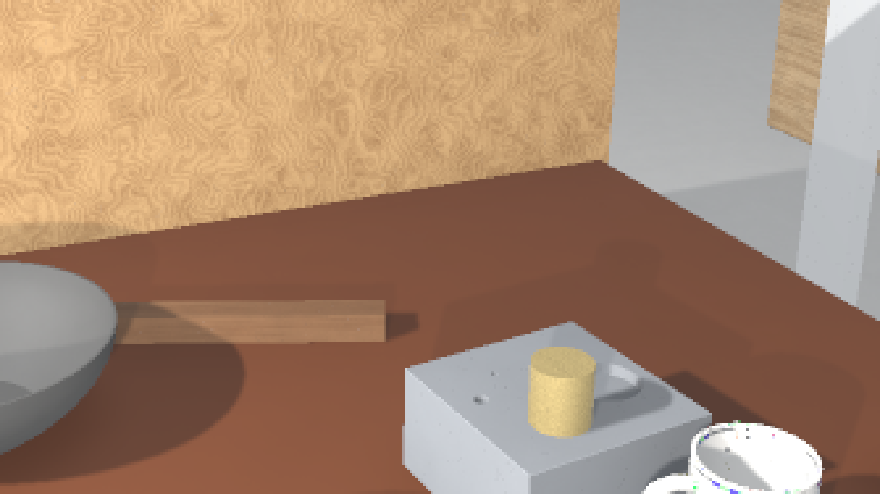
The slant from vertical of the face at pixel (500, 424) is 90 deg.
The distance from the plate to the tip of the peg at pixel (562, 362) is 40 mm.
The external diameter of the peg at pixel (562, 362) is 39 mm.
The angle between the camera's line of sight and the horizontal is 24 deg.
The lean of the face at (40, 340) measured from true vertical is 47 deg.
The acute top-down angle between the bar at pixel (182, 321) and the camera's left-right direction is 4 deg.
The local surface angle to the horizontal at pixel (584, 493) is 90 deg.
